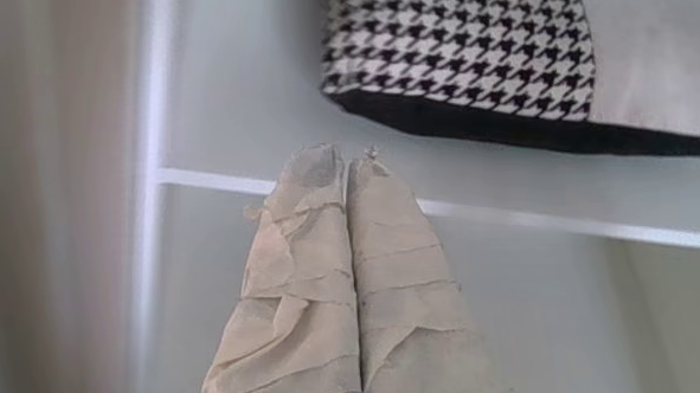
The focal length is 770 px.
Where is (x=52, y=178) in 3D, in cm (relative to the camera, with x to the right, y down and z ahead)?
(-17.1, -1.0, 42.7)

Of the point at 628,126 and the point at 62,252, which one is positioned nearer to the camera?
the point at 62,252

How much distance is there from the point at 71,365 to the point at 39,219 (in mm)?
178

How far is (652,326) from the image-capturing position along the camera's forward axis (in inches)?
45.32

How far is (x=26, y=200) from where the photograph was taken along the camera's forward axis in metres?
0.436

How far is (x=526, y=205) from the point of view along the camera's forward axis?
0.681m

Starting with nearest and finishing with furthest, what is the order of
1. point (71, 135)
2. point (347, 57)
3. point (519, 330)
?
point (71, 135) → point (347, 57) → point (519, 330)

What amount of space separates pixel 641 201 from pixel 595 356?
0.472m

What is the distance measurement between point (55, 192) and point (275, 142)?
0.800 feet

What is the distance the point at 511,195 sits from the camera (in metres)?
0.683

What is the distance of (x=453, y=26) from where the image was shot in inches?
24.65

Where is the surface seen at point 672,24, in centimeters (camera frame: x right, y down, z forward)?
(27.2, -14.6, 69.2)

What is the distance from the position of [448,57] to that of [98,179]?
1.006 ft

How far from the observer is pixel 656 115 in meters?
0.660

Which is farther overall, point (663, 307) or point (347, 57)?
point (663, 307)

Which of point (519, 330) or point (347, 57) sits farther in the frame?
point (519, 330)

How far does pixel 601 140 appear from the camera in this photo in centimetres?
67.6

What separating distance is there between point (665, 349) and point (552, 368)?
159mm

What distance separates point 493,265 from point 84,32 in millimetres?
905

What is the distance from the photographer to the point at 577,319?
1158 millimetres

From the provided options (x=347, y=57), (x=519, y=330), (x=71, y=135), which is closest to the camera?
(x=71, y=135)

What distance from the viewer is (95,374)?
1.967 ft

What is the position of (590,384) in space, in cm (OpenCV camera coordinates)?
(32.6, 25.9, 109.6)
